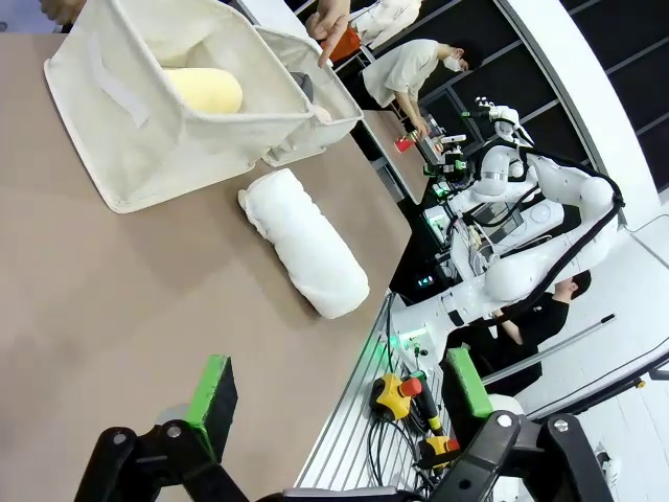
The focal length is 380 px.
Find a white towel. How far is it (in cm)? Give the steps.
Position in the image: (324, 269)
Endpoints: (260, 178), (351, 309)
Size in pixels = √((351 - 260)² + (309 - 178)²) = 160 px
Real size ≈ 20.3 cm
Distance = focal length · real size / size in pixels = 380 · 20.3 / 160 = 48.2 cm
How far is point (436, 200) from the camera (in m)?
2.220
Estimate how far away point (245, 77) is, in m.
0.505
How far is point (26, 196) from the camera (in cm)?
24.3
